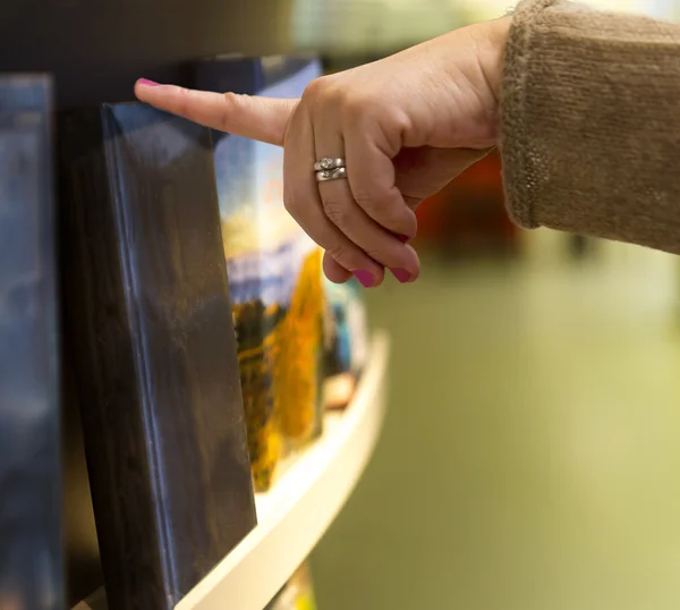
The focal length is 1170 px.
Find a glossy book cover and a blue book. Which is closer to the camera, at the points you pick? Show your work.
Glossy book cover: at (270, 271), depth ≈ 67.0 cm
Blue book: at (152, 352), depth ≈ 52.6 cm
Comparison: 52.6 < 67.0
Closer to the camera: blue book
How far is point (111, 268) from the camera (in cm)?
50.7
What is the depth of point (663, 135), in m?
0.461
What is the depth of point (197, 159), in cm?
56.6
